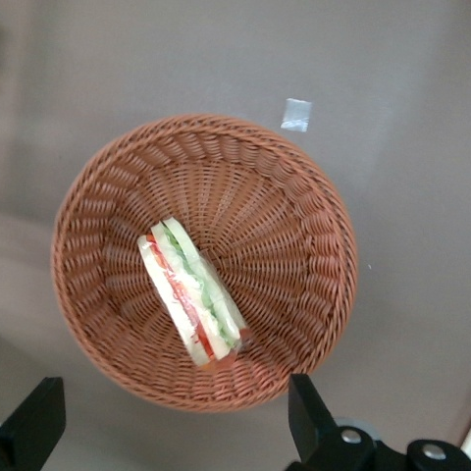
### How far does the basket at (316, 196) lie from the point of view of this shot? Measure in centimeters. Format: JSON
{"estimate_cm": 34.7}

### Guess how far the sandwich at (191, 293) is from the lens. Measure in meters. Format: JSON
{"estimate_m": 0.331}

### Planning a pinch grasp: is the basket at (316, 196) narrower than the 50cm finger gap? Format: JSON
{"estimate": true}

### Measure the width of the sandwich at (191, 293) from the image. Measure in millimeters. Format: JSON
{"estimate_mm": 51}

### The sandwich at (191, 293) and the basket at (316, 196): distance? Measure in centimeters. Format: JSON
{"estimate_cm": 14.3}

